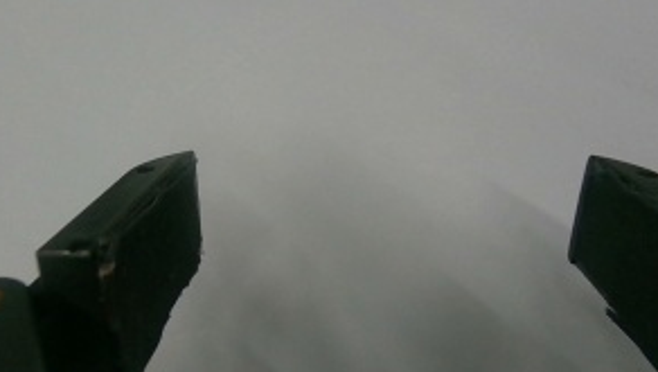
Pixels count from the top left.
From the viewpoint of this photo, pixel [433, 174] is 6in away.
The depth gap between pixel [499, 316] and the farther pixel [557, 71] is 2in.
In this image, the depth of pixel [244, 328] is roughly 5in.
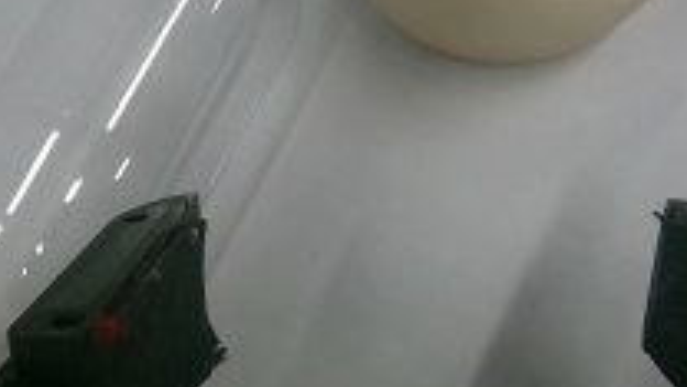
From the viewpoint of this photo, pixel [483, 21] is 5in away.
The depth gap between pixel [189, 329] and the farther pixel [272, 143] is 2in.
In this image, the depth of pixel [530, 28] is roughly 5in.
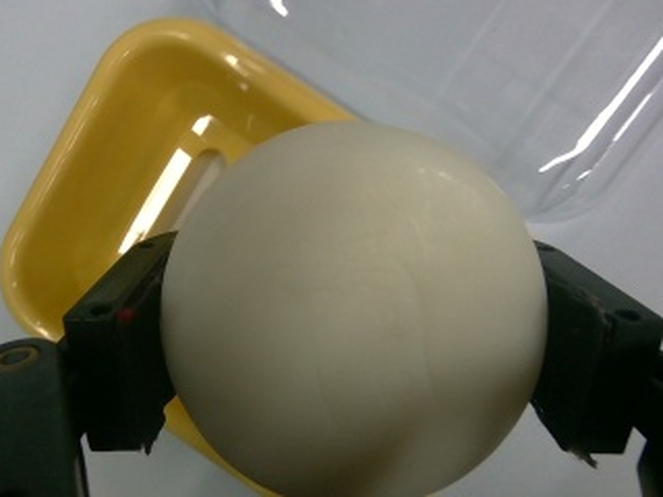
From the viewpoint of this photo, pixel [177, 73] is 5in away.
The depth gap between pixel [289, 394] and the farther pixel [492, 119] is 3in.
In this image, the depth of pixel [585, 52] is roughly 5in.
